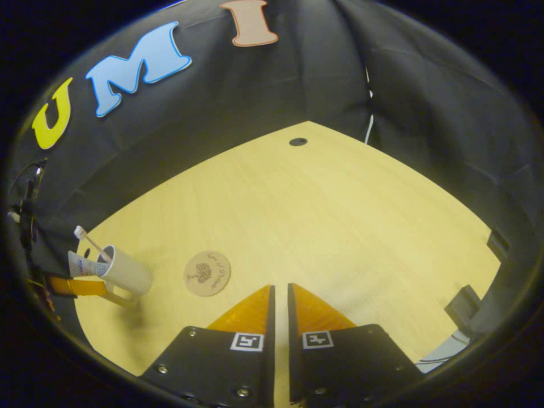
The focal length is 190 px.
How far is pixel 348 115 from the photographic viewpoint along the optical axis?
57.8 cm

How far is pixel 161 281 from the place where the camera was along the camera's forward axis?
0.873ft

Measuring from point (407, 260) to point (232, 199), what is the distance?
351 mm

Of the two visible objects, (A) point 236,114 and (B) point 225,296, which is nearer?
(B) point 225,296

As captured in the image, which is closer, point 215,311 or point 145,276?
point 215,311

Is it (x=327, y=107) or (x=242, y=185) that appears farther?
(x=327, y=107)

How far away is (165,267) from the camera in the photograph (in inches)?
11.40

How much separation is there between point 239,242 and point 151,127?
0.461 meters

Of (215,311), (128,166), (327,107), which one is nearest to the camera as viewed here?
(215,311)

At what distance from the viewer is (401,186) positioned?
293 millimetres

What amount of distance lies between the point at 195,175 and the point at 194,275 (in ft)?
1.135

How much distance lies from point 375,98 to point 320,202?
518 mm

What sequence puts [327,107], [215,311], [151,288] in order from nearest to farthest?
[215,311]
[151,288]
[327,107]

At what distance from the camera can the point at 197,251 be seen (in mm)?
303

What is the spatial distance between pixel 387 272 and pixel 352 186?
19.5cm

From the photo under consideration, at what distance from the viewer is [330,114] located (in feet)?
1.918

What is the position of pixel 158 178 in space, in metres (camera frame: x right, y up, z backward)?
(-0.383, 0.100, -0.521)

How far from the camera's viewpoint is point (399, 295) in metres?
0.165

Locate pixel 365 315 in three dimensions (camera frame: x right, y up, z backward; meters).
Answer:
(0.115, -0.157, -0.164)

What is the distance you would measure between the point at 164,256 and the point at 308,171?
0.370 m

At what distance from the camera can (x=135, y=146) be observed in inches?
16.27

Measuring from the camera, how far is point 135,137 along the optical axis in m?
0.397

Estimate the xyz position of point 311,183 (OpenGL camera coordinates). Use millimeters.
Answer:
(81, 46, -359)
